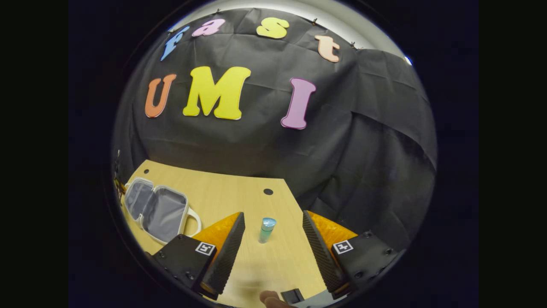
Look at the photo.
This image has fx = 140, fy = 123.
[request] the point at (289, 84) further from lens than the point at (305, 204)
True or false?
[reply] False.
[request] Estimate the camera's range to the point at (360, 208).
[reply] Approximately 31.7 in.
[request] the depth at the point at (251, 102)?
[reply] Approximately 24.8 in.
